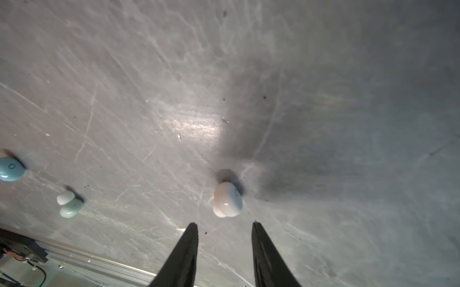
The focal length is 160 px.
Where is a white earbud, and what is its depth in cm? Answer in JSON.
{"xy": [227, 206], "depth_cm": 9.6}
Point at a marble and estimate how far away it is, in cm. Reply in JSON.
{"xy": [152, 94], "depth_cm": 8.4}
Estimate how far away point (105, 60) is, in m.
0.080
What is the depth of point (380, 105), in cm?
6.5
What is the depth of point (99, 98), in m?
0.092
